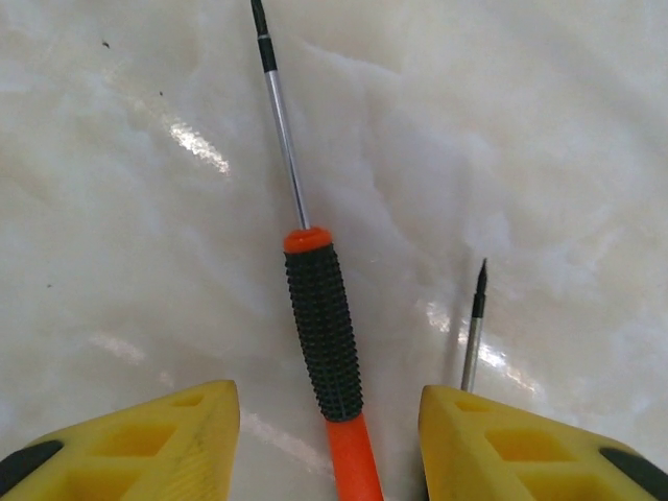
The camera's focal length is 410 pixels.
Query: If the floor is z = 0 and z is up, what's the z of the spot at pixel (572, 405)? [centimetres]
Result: 0.0 cm.
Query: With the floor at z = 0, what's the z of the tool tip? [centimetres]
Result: 1.6 cm.
